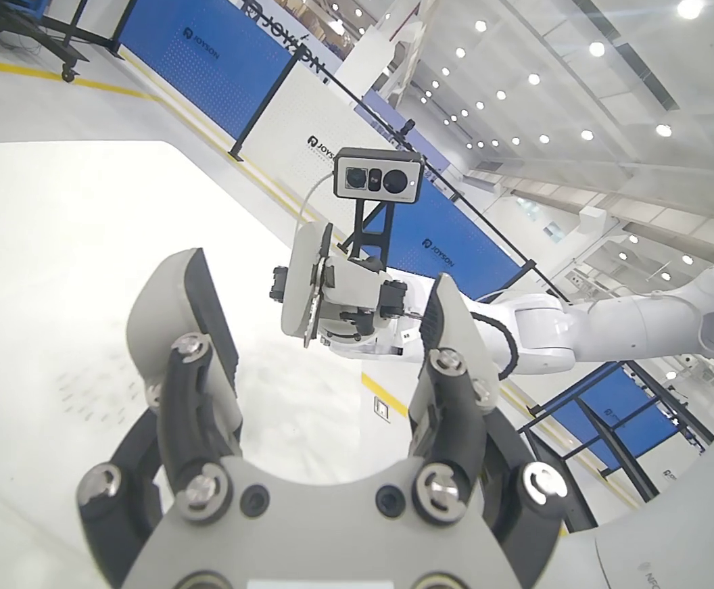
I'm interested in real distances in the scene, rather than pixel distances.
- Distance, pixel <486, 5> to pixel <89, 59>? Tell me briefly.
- About 5.12m.
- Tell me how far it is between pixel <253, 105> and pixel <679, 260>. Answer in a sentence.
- It comes to 6.54m.
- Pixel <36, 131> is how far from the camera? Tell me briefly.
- Looks like 1.33m.
